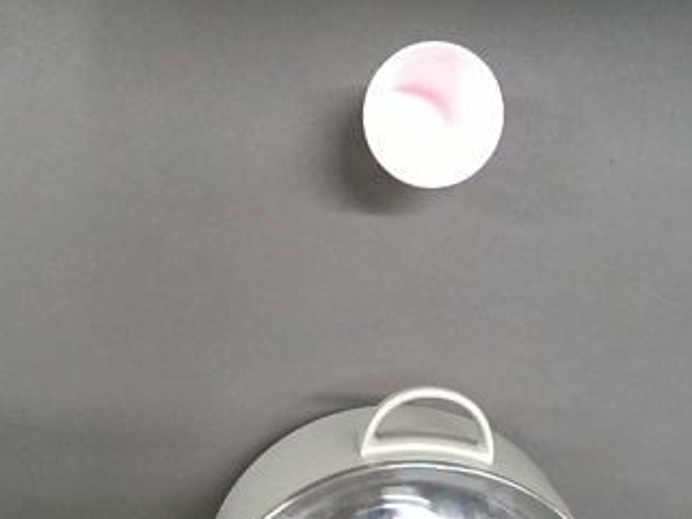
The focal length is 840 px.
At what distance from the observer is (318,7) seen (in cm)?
54.3

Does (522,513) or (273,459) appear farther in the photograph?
(273,459)

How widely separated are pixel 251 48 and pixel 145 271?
0.156m

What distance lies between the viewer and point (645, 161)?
1.854 feet

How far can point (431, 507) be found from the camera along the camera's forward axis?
1.750 feet

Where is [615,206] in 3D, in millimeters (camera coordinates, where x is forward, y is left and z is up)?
(565, -173, 33)

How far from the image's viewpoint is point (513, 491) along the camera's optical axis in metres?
0.439

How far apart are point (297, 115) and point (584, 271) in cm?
21.3

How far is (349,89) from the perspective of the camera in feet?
1.797

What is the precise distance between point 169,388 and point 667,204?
34.7 centimetres

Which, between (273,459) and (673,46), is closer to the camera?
(273,459)

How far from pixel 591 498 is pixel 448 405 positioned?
123mm

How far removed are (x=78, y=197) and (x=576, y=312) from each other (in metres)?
0.334

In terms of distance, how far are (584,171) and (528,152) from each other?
0.039 meters

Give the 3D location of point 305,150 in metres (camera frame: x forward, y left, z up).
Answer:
(0.547, 0.027, 0.069)

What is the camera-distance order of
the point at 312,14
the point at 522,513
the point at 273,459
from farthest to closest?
the point at 312,14, the point at 273,459, the point at 522,513

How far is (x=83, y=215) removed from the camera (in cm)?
53.8

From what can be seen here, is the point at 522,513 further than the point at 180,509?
No

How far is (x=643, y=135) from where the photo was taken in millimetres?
564

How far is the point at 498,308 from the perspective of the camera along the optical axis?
564 millimetres

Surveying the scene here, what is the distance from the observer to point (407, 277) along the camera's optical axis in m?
0.558

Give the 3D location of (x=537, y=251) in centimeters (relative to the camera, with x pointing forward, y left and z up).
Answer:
(56.3, -12.4, 0.4)

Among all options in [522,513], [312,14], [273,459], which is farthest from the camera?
[312,14]
